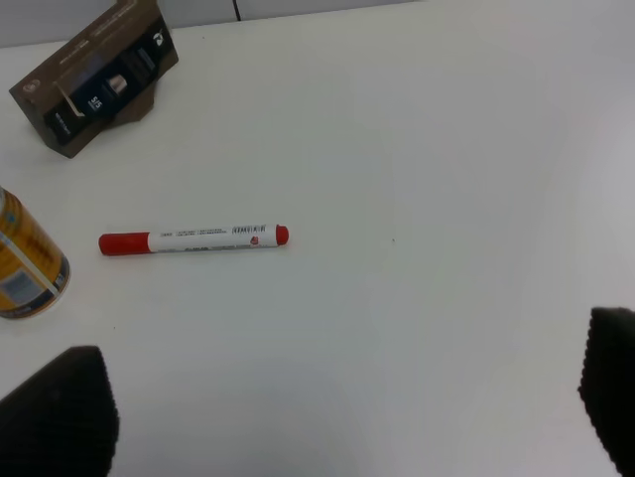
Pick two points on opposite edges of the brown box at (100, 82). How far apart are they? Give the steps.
Real span ≈ 15.5 cm
Opposite edges: (39, 133), (167, 28)
Apparent span = √((167 − 39)² + (133 − 28)²) = 166 px
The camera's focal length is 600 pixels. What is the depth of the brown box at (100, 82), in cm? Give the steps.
Distance = focal length × real span / apparent span = 600 × 15.5 / 166 = 56.0 cm
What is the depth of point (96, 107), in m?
0.53
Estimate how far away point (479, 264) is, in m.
0.43
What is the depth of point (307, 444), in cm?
36.3
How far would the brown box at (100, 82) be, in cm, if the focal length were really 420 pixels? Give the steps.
Distance = focal length × real span / apparent span = 420 × 15.5 / 166 = 39.2 cm
